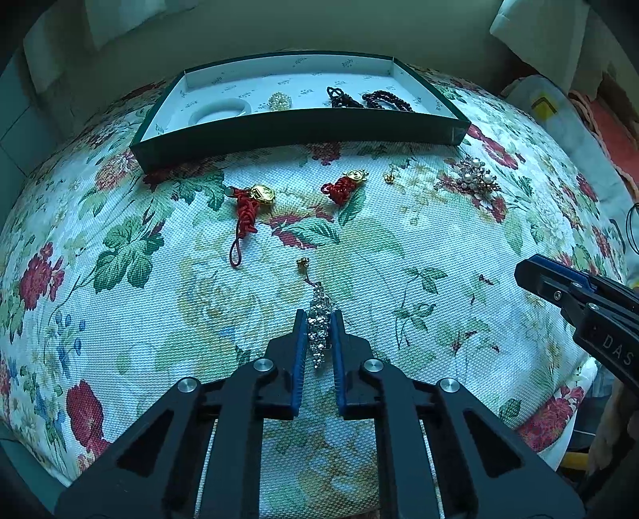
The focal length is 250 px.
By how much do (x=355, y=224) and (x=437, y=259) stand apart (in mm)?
60

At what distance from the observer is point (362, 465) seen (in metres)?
0.091

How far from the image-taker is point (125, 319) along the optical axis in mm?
118

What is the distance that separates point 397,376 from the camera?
7.1 cm

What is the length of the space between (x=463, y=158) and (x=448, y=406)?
0.244 metres

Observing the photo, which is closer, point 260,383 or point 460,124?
point 260,383

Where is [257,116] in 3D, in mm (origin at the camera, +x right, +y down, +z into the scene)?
(-47, -108, 162)

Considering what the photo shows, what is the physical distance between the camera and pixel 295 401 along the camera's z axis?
0.217 ft

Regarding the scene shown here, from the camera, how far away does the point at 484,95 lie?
0.381 m

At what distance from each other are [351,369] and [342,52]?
39.6cm

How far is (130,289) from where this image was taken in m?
0.128

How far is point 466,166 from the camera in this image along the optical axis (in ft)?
0.627

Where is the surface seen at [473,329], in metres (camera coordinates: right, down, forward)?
(0.097, 0.045, 0.128)

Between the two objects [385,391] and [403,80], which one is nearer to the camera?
[385,391]

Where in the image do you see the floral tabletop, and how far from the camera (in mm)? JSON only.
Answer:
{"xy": [120, 319], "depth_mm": 117}

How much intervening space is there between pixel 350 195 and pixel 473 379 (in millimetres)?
150

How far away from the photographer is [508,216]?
17.8cm

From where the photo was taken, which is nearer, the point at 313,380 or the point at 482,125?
the point at 313,380
